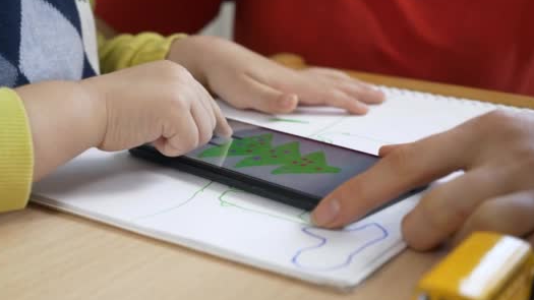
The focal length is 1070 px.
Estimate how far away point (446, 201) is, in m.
0.488
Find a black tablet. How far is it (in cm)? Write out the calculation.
Position in the image: (271, 165)
Edge pixels: (130, 151), (419, 189)
Size in the image = √((419 − 130)² + (189 − 151)²) = 291 px
Actual size ≈ 15.5 cm
Distance from the camera = focal length × actual size / size in the image = 1070 × 15.5 / 291 = 57.0 cm
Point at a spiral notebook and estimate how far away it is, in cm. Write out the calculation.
Position in the image: (251, 213)
Edge pixels: (36, 200), (532, 111)
Size in the image = √((532 − 36)² + (200 − 111)²) = 504 px
Actual size ≈ 25.2 cm
Distance from the camera = focal length × actual size / size in the image = 1070 × 25.2 / 504 = 53.5 cm
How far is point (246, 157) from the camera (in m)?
0.580
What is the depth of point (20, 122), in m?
0.533
